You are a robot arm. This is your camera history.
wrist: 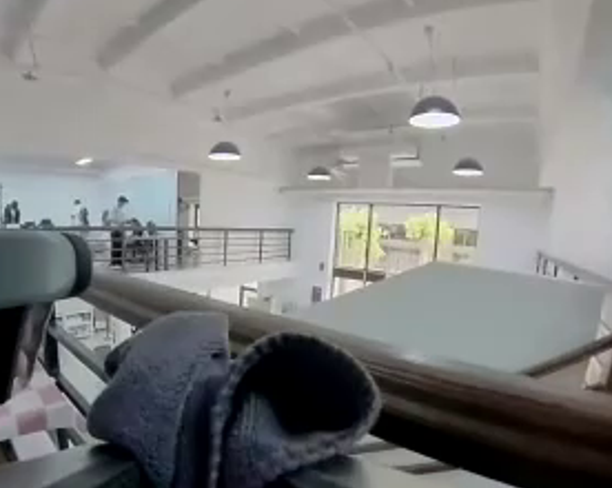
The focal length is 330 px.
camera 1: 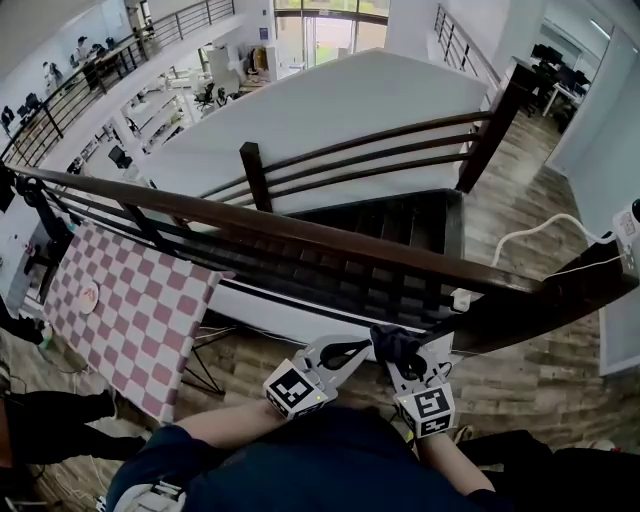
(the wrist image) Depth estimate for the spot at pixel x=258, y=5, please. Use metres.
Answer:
3.56 m
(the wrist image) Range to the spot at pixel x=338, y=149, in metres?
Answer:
7.10 m
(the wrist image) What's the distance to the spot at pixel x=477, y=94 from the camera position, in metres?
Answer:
5.01 m
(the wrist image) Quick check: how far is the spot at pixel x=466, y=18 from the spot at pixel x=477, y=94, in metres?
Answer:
1.74 m
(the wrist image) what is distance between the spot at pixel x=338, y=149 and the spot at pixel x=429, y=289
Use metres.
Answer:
5.82 m
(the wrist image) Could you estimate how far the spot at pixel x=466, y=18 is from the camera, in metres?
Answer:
3.47 m
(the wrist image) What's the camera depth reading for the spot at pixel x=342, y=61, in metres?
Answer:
4.65 m
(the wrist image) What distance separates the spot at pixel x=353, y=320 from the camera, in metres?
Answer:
1.92 m
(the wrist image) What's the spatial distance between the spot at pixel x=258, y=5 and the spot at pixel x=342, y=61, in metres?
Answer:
1.50 m
